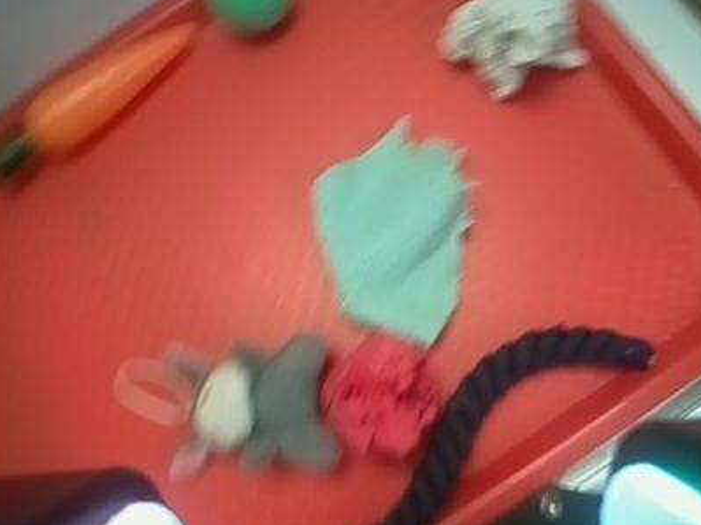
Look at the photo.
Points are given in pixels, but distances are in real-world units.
The Euclidean distance from the spot at pixel column 520, row 134 to the spot at pixel column 134, row 88 measures 20.3 cm.
The distance between the camera and the spot at pixel column 64, row 338 comes out to 29.7 cm.
The distance from the camera to the spot at pixel column 698, row 323 is 24.5 cm.
The vector from the spot at pixel column 601, row 350 to the spot at pixel column 499, row 90 has a length of 13.3 cm.
The range from the camera to the spot at pixel column 499, row 90 is 28.1 cm.
Depth-wise, of the spot at pixel column 448, row 397 and the spot at pixel column 134, row 88, the nearer is the spot at pixel column 448, row 397.
Between the spot at pixel column 601, row 350 and the spot at pixel column 520, row 134, the object deeper in the scene is the spot at pixel column 520, row 134.
